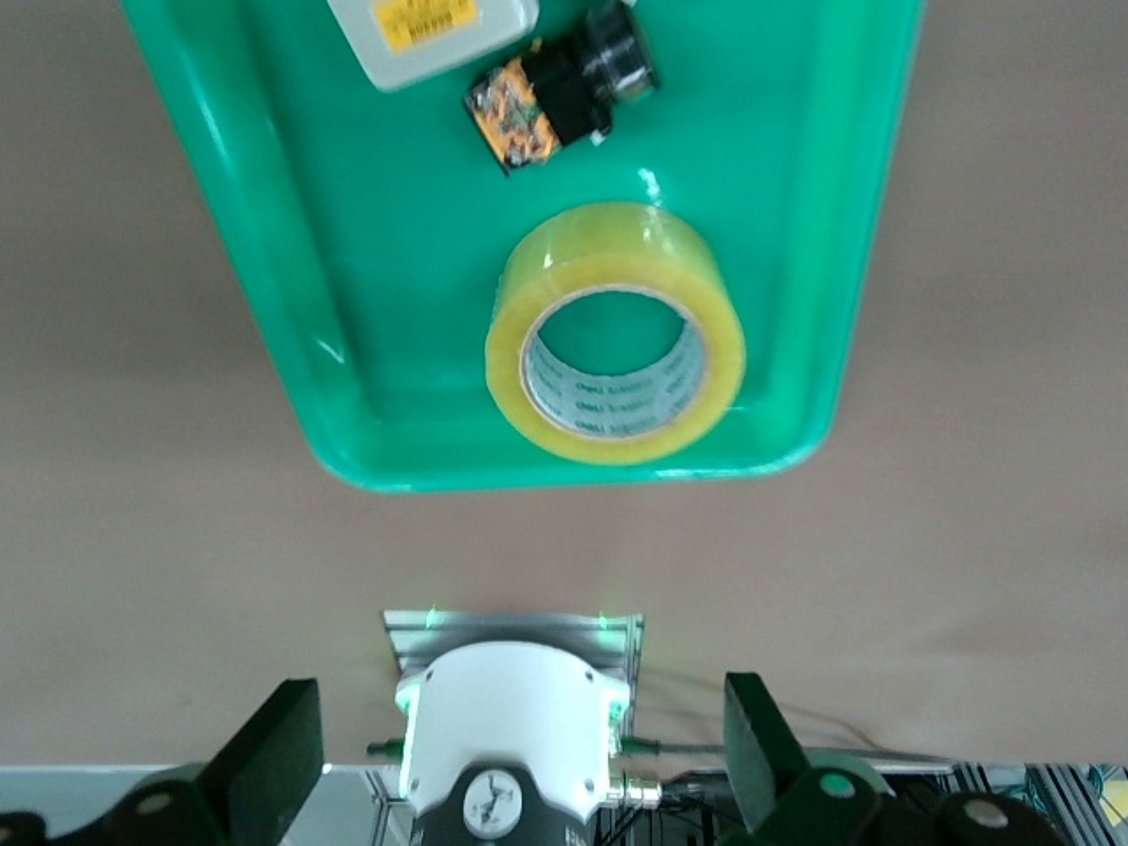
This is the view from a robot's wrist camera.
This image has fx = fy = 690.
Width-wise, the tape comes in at 4.1 inches.
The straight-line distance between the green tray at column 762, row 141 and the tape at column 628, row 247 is 2.9 inches.
